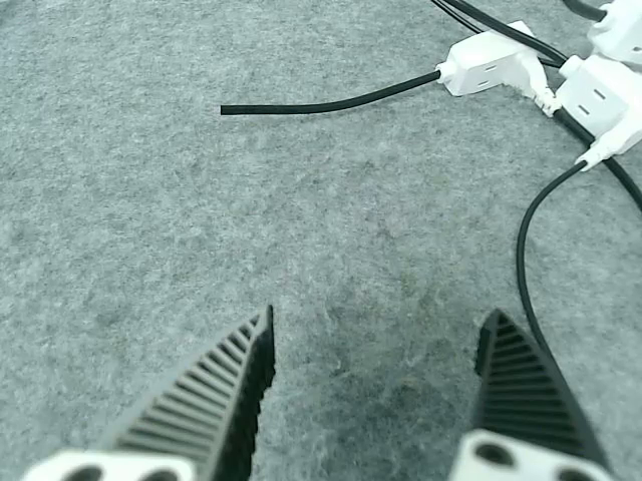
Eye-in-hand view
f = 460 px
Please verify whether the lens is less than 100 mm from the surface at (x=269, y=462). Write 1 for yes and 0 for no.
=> 0
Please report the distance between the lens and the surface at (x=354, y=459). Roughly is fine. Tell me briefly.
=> It's about 165 mm away.
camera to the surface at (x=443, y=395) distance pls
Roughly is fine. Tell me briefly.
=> The depth is 177 mm.
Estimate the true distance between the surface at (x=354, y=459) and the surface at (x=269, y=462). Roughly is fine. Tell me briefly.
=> The distance is about 31 mm.
